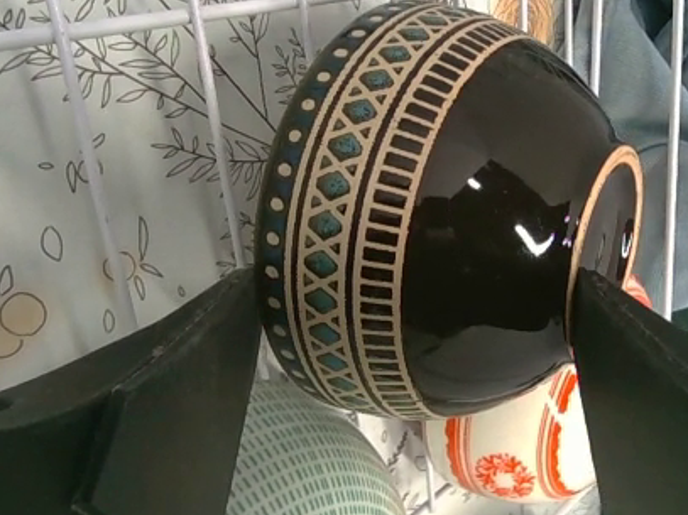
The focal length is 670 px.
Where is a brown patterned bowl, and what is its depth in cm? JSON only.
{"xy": [447, 176], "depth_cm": 13.1}
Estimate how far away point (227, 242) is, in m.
0.191
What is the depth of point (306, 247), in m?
0.132
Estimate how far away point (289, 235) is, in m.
0.134
